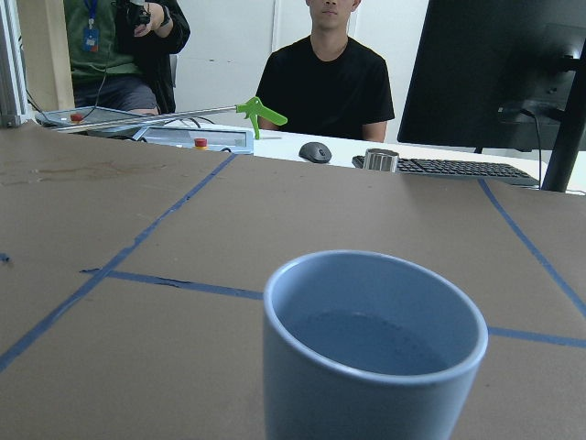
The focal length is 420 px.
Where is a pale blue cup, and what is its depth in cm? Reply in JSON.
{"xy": [375, 347], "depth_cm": 18.9}
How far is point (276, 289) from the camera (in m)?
0.16
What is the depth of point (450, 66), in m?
0.69
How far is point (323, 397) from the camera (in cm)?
12.4
